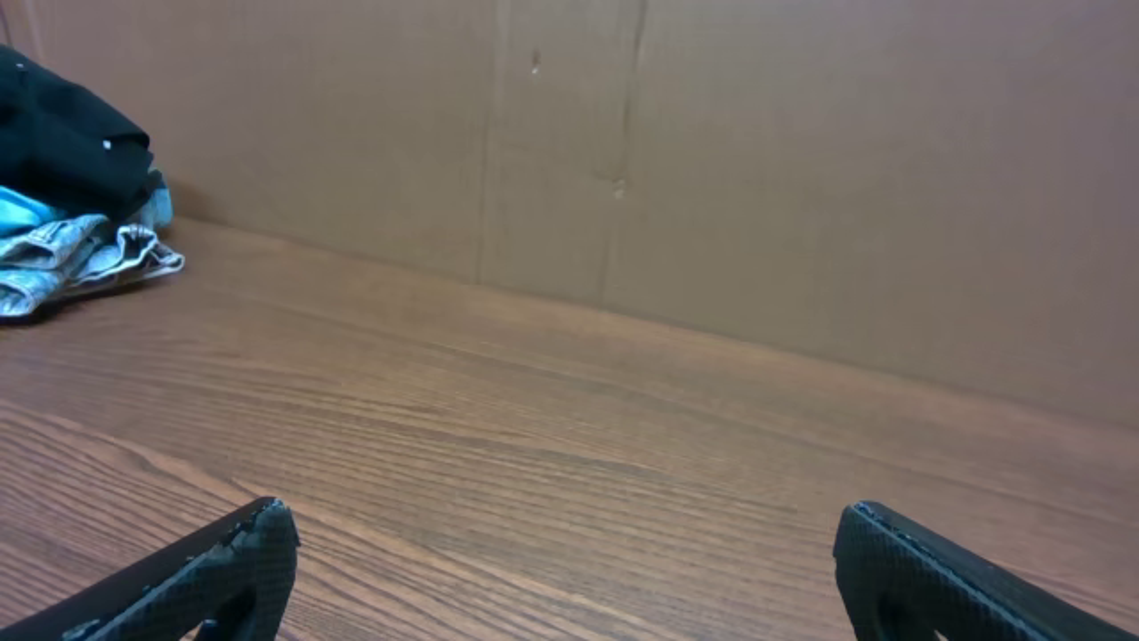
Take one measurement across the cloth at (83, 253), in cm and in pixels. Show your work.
Real size ≈ 6.9 cm
Edges: (73, 217), (95, 291)
Apparent size = √((95 − 73)² + (291 − 217)²) = 77 px
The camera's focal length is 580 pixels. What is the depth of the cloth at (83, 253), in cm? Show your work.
Depth = focal length × real size ÷ apparent size = 580 × 6.9 ÷ 77 = 52.0 cm
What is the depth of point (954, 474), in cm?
44.5
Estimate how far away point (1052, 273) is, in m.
0.522
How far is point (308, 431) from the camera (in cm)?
40.3
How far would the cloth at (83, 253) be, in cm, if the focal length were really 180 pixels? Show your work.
Depth = focal length × real size ÷ apparent size = 180 × 6.9 ÷ 77 = 16.1 cm
